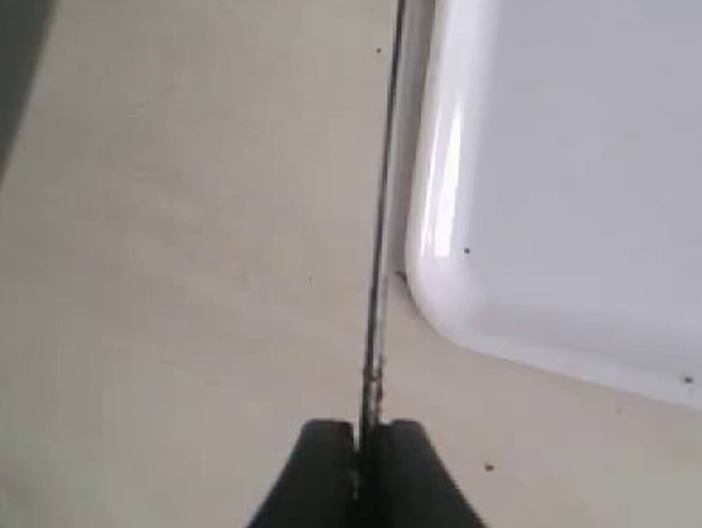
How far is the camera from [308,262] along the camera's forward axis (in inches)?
13.42

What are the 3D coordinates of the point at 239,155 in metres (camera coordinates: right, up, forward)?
(-0.046, 0.045, 0.361)

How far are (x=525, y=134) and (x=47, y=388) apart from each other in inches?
11.22

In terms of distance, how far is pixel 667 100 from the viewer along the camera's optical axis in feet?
0.837

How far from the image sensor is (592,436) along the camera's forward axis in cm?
27.5

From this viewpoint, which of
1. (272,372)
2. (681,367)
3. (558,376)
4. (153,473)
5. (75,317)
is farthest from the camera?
(75,317)

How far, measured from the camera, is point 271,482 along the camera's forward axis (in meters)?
0.357

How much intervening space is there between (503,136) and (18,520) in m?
0.334

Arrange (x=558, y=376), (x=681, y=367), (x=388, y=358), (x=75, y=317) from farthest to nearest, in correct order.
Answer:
(x=75, y=317)
(x=388, y=358)
(x=558, y=376)
(x=681, y=367)

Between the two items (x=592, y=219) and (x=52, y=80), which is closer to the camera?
(x=592, y=219)

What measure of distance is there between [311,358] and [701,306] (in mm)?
148

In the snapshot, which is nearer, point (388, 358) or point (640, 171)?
point (640, 171)

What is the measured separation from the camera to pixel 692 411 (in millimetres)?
257

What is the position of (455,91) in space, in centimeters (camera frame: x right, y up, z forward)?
(3.5, 5.8, 29.3)

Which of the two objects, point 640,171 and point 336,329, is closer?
point 640,171

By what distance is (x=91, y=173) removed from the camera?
1.371ft

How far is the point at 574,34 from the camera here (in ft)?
0.888

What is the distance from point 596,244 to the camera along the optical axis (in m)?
0.270

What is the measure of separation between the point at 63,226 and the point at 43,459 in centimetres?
11.9

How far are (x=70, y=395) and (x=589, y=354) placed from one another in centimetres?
26.9

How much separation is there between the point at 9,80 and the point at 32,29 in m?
0.031

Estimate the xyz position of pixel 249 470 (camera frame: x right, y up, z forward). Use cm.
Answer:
(-4.2, -8.5, 36.4)

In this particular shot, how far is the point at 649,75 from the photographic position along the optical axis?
0.258 meters
